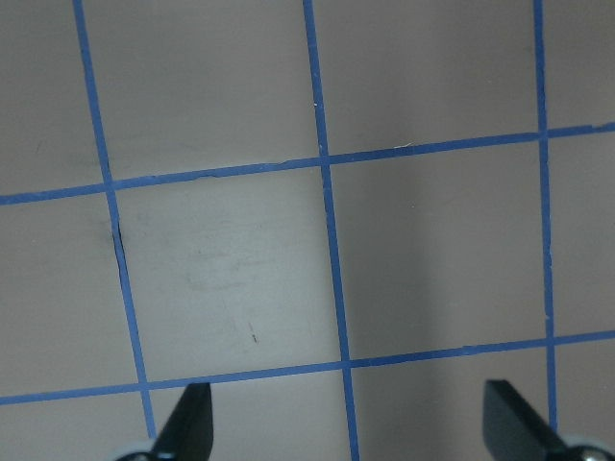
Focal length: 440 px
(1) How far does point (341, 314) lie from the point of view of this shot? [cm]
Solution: approximately 51.5 centimeters
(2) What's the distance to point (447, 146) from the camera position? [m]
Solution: approximately 0.489 meters
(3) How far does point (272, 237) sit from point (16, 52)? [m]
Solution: approximately 0.338 meters
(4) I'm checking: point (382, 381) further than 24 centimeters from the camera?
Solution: yes
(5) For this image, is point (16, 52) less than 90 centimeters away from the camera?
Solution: yes
